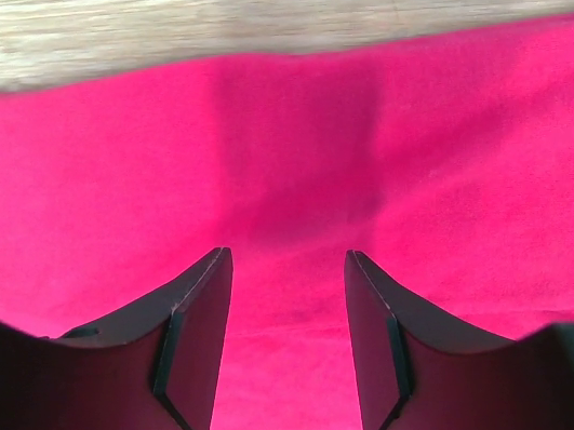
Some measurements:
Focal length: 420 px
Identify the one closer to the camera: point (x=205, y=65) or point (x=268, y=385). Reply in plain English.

Point (x=205, y=65) is closer.

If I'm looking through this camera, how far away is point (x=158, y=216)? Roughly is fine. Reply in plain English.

Its depth is about 7 inches.

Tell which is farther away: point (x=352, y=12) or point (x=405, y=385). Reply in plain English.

Point (x=352, y=12) is further.

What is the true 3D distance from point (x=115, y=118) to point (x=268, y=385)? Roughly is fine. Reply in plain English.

~5 inches

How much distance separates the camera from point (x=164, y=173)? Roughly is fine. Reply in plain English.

Maybe 7 inches.

